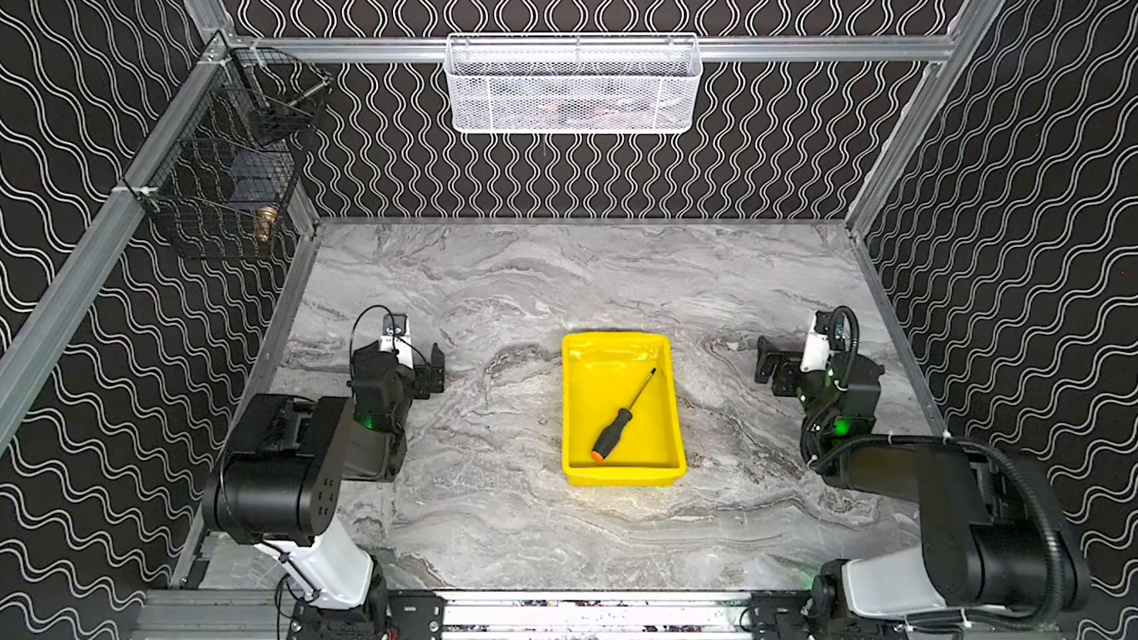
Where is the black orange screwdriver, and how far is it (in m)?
(607, 440), 0.897 m
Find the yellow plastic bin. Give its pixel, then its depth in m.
(621, 419), 0.931 m
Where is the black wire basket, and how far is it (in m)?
(224, 185), 0.953 m
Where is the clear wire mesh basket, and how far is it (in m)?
(533, 77), 0.609 m
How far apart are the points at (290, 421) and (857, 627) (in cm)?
69.6
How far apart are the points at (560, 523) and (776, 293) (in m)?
0.60
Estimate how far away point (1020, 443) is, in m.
0.82
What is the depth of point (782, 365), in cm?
83.6
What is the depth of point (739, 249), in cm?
118.5
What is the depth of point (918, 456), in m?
0.52
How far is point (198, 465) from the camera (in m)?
0.90
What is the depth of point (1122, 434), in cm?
65.3
